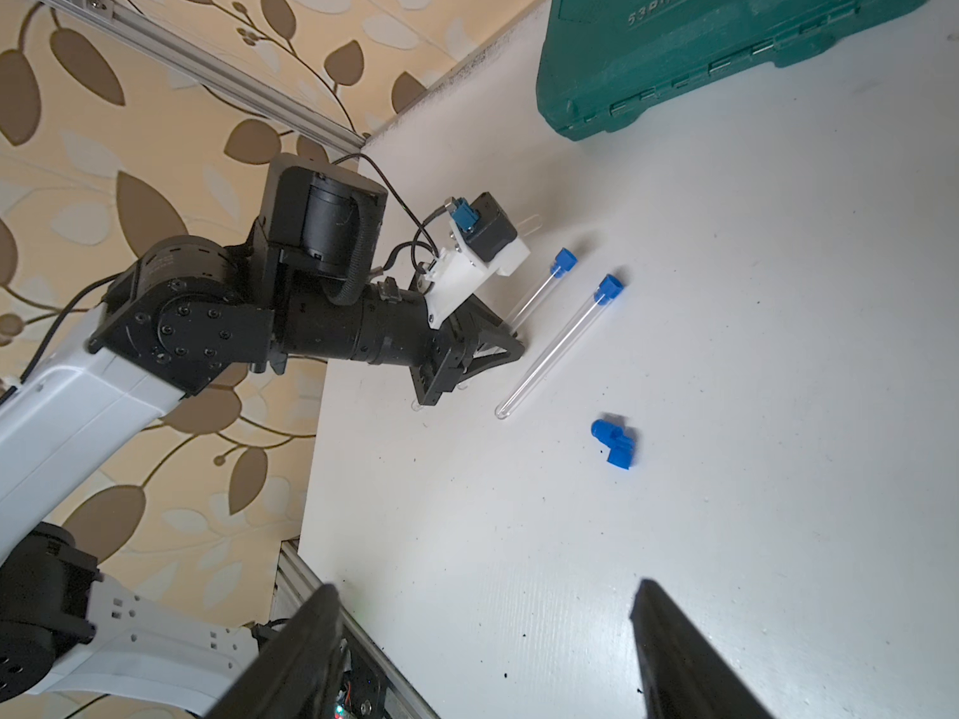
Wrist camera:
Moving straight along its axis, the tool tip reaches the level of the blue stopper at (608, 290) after 26.0 centimeters.
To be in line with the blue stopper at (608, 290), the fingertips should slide 10.0 centimeters right.
